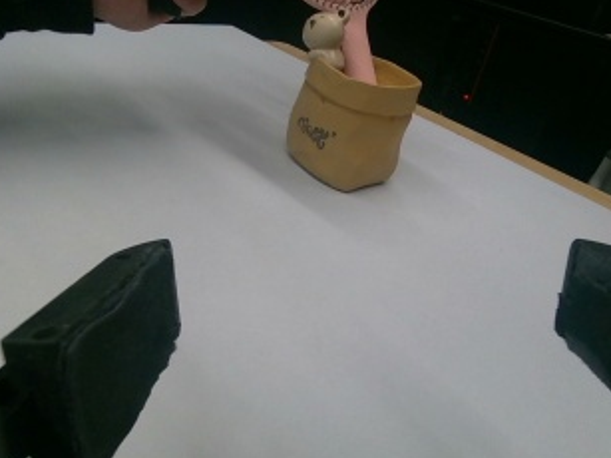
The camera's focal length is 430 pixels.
camera-to-point 32,343 distance: 6 centimeters.
distance from point 365,122 to point 291,76: 27 centimeters.
point 430,233 distance to camera: 28 centimeters.
